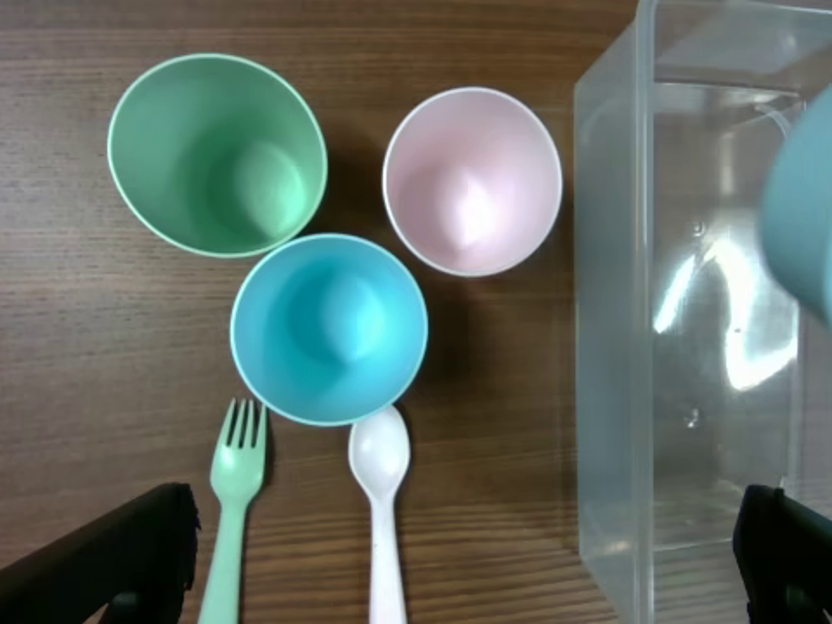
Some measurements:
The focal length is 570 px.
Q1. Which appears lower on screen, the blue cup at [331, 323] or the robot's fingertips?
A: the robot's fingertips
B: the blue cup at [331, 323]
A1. A

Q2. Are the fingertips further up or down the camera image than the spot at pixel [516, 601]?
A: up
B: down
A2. A

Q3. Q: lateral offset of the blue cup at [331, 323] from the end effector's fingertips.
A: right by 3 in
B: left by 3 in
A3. B

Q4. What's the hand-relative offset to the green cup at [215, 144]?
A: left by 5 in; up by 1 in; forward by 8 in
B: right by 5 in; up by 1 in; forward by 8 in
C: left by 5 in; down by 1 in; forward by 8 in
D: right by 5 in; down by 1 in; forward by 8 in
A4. A

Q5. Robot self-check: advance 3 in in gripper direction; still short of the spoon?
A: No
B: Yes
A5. B

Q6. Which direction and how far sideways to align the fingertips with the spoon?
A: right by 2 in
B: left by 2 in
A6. B

